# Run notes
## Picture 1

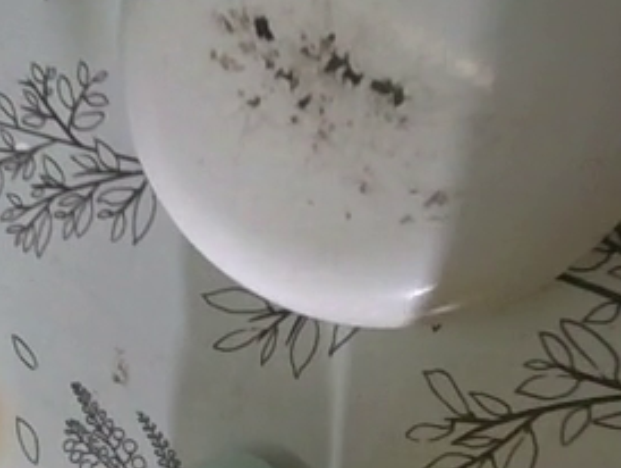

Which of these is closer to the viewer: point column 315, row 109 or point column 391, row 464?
Point column 315, row 109
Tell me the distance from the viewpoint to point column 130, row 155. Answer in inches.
4.1 in
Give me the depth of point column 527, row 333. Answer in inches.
3.5 in
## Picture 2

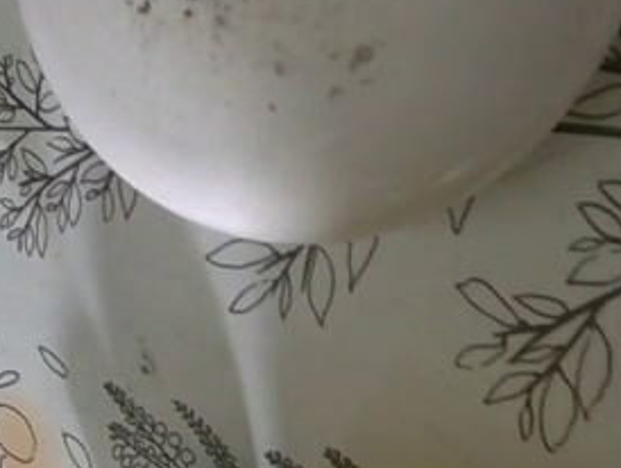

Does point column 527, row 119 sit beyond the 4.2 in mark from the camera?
No
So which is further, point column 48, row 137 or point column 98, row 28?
Point column 48, row 137
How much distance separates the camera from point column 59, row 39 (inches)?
2.7 in
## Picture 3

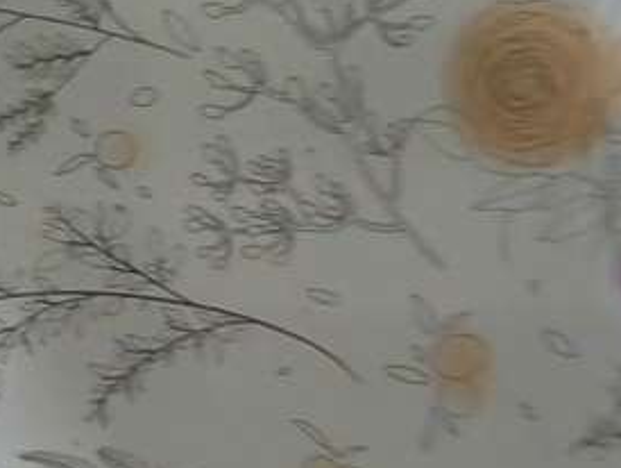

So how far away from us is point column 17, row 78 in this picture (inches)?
7.7 in
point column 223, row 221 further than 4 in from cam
Yes
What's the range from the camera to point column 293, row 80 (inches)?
8.1 in
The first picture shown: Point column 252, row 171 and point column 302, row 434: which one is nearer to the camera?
Point column 252, row 171
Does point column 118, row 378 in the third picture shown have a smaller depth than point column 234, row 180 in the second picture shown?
No
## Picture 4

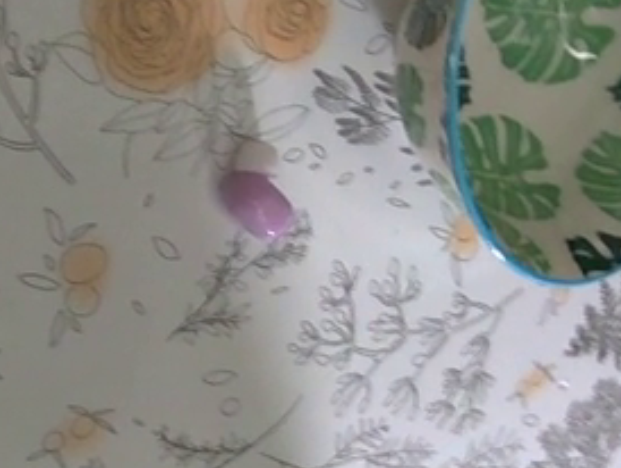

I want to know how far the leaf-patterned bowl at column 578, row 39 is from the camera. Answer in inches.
11.7 in
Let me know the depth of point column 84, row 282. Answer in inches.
8.9 in
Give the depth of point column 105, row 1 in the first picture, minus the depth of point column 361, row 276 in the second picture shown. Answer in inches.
0.8 in
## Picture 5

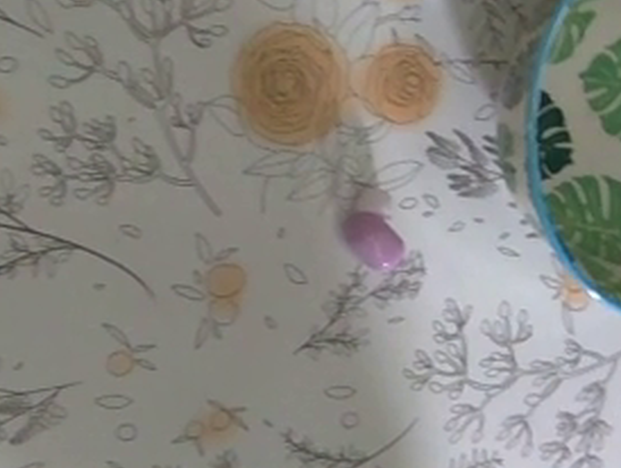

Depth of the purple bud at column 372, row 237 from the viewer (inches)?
11.5 in
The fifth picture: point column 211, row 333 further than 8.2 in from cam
Yes
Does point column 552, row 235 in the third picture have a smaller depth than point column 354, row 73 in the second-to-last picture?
Yes
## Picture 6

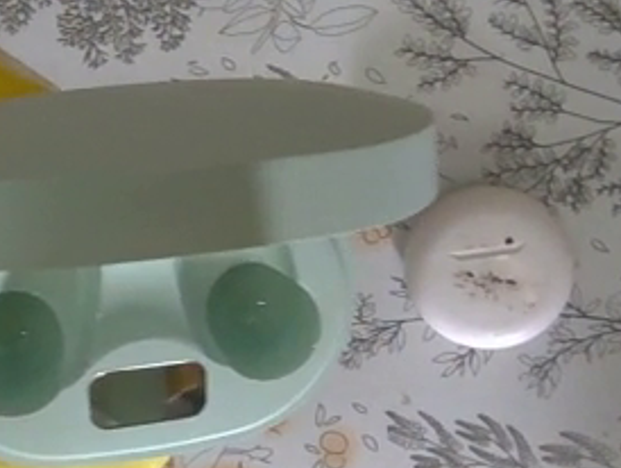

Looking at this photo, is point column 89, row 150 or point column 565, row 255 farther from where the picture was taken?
Point column 565, row 255
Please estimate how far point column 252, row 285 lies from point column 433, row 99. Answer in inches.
7.4 in
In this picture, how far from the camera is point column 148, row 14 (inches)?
11.6 in
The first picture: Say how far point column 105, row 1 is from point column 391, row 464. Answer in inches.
2.4 in
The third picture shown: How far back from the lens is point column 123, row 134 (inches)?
7.9 in
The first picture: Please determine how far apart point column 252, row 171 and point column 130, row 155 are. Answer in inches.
1.3 in
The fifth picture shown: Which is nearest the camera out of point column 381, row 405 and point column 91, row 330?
Point column 91, row 330
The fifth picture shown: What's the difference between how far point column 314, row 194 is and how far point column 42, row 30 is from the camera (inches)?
1.8 in
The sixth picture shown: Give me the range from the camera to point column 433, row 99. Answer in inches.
11.4 in
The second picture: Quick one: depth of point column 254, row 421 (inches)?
3.6 in
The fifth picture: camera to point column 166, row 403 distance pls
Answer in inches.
11.0 in
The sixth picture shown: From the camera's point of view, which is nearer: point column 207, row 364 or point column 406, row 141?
Point column 406, row 141
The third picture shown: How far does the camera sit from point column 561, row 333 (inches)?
8.6 in
